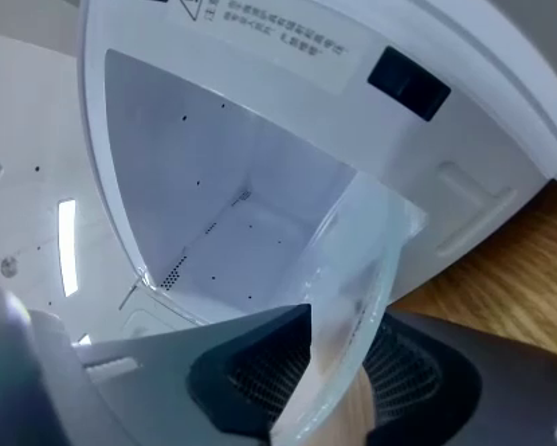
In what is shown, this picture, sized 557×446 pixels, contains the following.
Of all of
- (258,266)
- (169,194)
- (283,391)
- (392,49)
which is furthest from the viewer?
(258,266)

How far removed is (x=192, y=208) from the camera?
0.971 ft

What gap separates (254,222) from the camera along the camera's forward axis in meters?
0.42

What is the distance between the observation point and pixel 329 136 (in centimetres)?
5.9

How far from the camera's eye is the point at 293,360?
9.1 centimetres

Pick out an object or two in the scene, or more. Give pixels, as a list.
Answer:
- glass turntable plate (346, 270)

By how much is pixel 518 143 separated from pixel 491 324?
7.4 centimetres

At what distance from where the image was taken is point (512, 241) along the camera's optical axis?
0.170ft

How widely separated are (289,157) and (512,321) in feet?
1.22

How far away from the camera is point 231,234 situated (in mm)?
382

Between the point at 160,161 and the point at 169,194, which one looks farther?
the point at 169,194

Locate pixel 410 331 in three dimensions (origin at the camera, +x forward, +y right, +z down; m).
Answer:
(0.062, 0.047, 0.043)

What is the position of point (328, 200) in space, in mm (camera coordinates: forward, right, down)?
(391, 97, -44)

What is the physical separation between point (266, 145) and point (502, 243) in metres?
0.36

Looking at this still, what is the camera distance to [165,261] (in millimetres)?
271

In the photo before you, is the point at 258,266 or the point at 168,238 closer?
the point at 168,238

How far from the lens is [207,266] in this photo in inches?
12.90

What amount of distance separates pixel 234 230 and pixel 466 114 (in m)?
0.38
